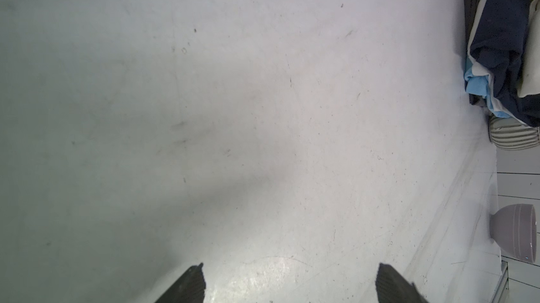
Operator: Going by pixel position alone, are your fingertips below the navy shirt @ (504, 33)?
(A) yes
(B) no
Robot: (A) yes
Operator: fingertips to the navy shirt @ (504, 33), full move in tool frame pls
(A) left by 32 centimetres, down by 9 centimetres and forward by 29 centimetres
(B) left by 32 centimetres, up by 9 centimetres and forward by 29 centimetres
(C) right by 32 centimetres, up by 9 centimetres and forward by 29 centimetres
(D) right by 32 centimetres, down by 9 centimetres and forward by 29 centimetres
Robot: (C) right by 32 centimetres, up by 9 centimetres and forward by 29 centimetres
